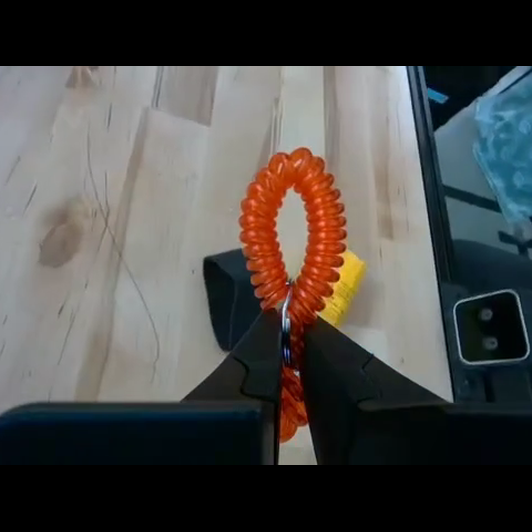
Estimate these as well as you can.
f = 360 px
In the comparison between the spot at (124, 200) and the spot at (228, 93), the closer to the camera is the spot at (124, 200).
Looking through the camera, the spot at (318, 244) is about 3.9 inches away.
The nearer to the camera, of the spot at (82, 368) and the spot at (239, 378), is the spot at (239, 378).
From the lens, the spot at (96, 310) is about 6.8 inches away.
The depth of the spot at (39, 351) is 6.2 inches.
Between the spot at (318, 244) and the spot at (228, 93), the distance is 7.9 inches.
